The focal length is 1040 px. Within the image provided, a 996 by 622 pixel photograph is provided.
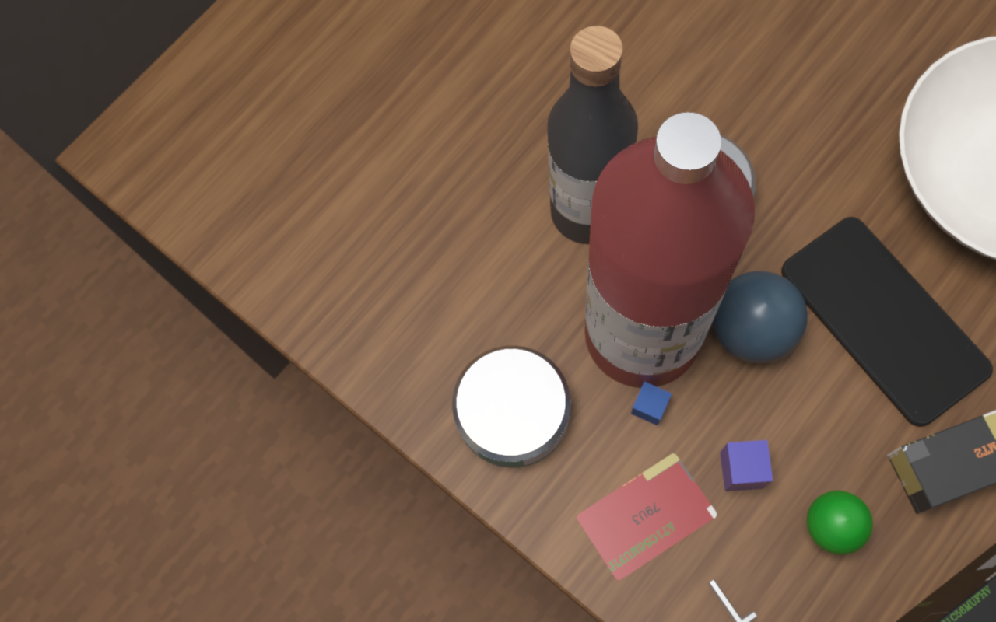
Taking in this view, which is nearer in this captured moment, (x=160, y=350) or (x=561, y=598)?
(x=561, y=598)

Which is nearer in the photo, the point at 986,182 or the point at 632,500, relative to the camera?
the point at 632,500

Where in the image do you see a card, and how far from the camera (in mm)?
(646,516), 742 mm

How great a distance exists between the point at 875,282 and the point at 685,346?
7.55 inches

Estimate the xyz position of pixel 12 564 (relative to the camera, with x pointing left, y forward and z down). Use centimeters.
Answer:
(68.9, 147.5, 35.9)

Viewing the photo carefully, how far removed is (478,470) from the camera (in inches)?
29.94

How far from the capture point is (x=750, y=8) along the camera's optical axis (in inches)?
34.07

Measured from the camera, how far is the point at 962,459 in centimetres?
70.7

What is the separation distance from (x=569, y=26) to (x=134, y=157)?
37.7cm

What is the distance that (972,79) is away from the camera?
80.1cm

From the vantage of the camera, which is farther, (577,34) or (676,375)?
(676,375)

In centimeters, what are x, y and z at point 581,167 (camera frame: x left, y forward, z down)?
(-5.5, 68.3, -9.4)

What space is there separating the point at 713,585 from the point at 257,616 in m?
0.89

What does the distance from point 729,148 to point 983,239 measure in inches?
7.88

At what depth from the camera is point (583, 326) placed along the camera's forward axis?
789mm

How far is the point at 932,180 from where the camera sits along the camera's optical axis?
797 millimetres

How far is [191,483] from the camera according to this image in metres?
1.49

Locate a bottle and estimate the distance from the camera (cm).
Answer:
[587, 129], 65.4 cm

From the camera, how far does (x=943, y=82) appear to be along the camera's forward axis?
0.79m
